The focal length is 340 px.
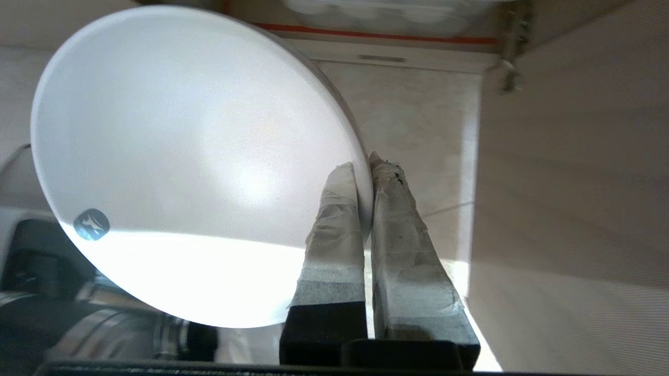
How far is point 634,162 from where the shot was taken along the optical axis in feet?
0.845

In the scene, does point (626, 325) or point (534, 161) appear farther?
point (534, 161)

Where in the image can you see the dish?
(198, 156)

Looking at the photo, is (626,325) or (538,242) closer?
(626,325)

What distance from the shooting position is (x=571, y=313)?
1.076ft

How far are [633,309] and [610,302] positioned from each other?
0.024 meters

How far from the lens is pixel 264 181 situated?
118mm

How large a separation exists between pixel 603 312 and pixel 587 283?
0.092ft

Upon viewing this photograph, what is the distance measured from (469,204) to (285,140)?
2.100 ft

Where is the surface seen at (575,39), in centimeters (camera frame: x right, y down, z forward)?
(24.6, -15.4, 34.3)

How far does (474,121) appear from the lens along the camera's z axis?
2.140 feet

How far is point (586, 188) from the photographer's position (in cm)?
31.0

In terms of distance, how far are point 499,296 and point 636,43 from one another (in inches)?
14.58

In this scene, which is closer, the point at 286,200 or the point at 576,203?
the point at 286,200

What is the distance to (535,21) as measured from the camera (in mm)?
420

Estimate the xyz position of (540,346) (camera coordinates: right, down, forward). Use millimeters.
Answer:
(236, 183, 386)

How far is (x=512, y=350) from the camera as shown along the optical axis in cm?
45.7

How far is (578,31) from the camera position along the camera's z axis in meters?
0.338
